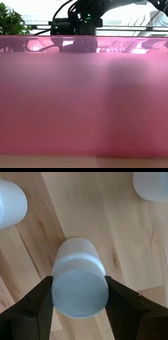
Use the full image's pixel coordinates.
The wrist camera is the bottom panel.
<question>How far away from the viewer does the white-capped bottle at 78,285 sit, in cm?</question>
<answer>9.0 centimetres</answer>
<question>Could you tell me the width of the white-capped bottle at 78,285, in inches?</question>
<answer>1.2 inches</answer>
